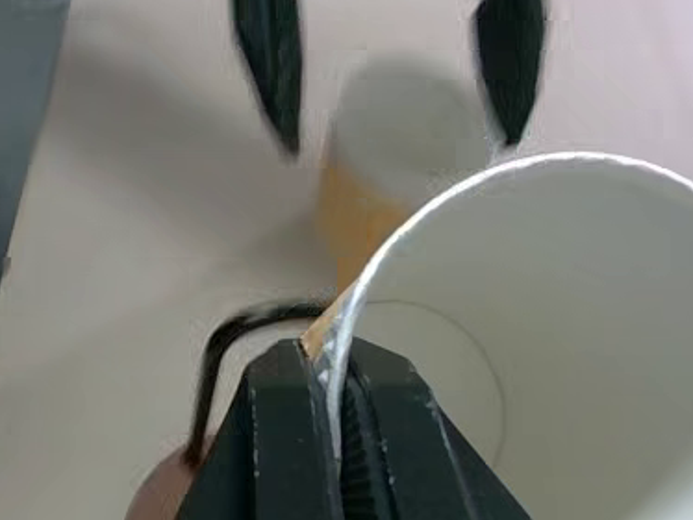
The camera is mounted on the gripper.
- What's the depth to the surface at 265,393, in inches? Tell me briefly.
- The camera is separated from the surface at 265,393 by 2.8 in.
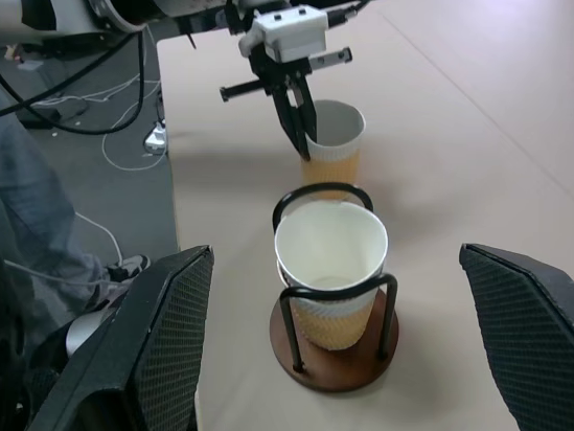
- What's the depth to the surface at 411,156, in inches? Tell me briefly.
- The camera is separated from the surface at 411,156 by 18.3 in.
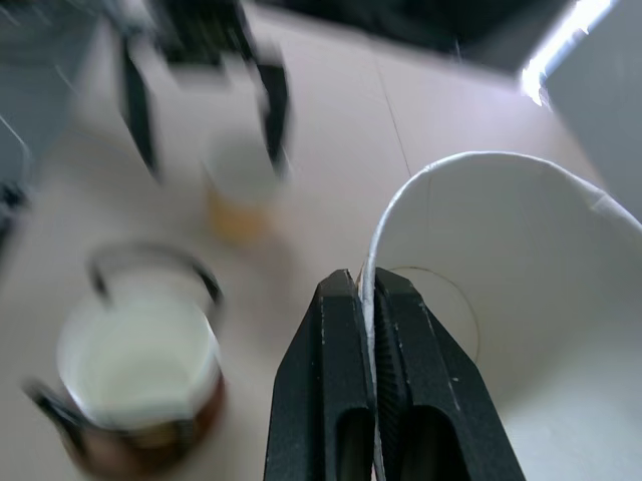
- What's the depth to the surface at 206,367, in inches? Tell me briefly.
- The camera is separated from the surface at 206,367 by 9.0 in.
